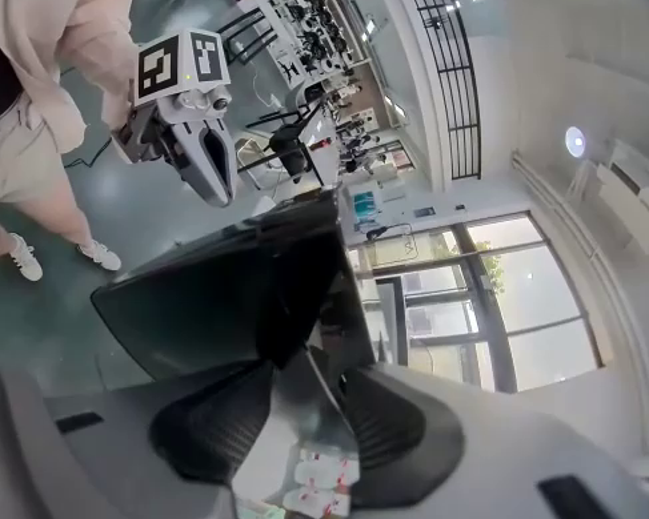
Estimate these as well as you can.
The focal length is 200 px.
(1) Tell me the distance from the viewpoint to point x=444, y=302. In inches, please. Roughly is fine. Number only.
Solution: 133
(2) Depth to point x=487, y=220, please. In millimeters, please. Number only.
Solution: 3913
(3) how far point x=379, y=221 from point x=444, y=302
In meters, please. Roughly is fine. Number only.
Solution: 2.41
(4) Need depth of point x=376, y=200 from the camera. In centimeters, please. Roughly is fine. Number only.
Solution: 477
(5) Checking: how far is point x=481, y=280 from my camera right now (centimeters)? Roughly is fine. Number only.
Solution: 326
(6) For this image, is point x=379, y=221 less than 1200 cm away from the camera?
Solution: yes
